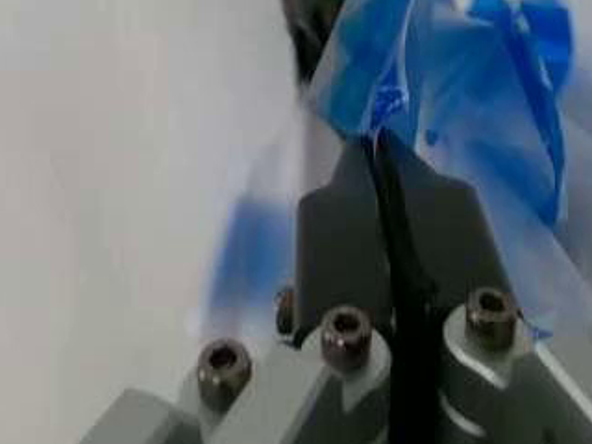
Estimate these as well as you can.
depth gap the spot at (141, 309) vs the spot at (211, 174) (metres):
0.07
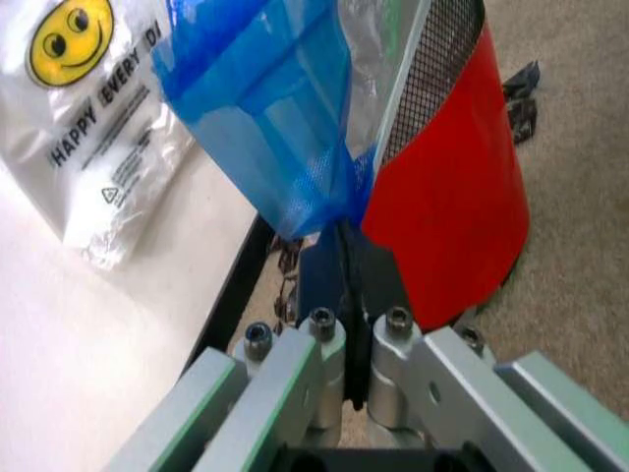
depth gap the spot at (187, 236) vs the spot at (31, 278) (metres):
0.13
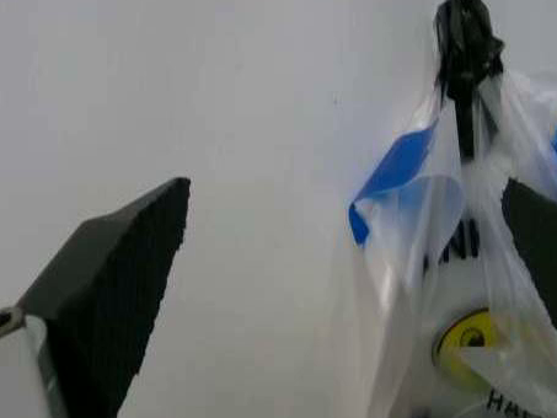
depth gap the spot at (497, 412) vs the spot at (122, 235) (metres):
0.29
